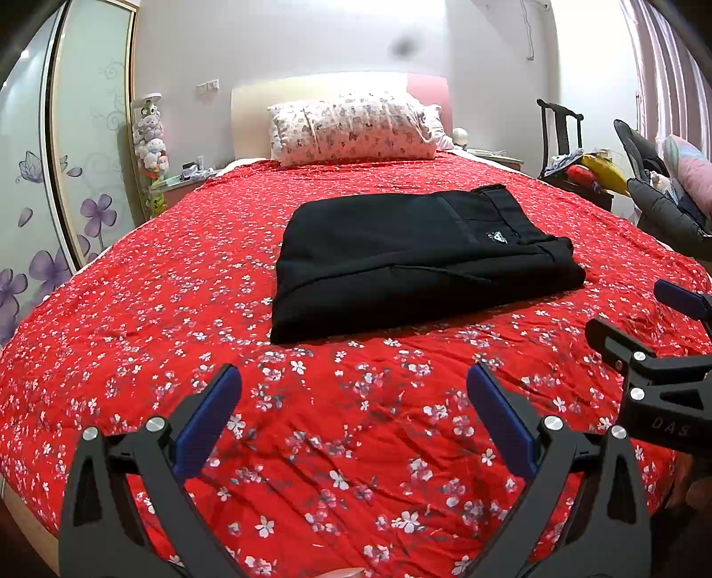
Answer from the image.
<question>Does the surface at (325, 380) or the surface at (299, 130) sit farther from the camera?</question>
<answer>The surface at (299, 130).</answer>
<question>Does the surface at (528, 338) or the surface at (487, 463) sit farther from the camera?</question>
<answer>The surface at (528, 338).</answer>
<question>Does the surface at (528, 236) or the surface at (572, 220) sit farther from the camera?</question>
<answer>The surface at (572, 220).</answer>
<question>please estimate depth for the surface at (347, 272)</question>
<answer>Approximately 19.9 centimeters.</answer>
